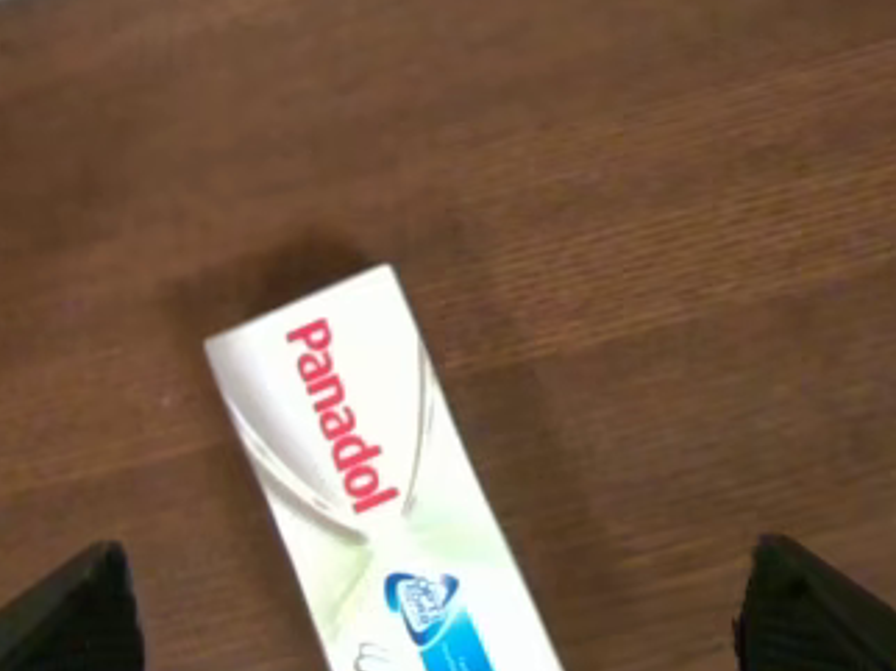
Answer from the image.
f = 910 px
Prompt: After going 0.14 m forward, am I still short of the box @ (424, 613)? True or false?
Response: False

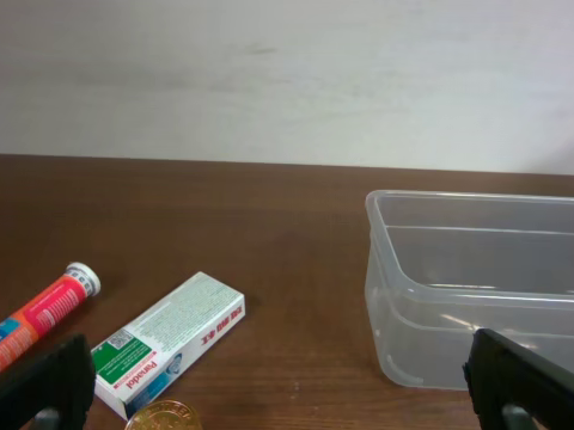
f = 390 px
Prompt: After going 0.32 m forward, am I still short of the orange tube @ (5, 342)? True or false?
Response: False

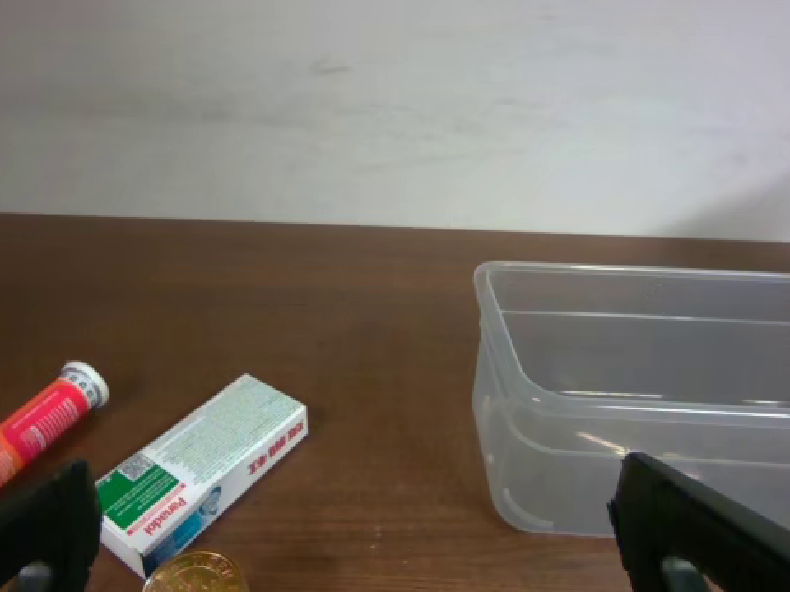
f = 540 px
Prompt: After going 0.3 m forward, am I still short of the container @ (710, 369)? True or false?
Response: False

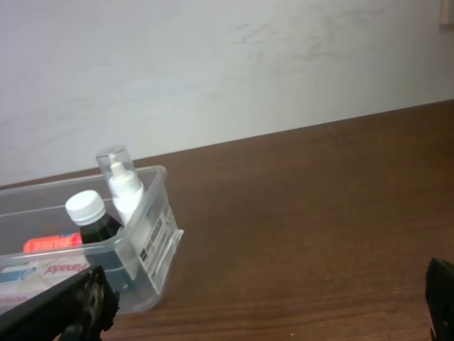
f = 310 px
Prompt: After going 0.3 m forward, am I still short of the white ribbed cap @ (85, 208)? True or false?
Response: False

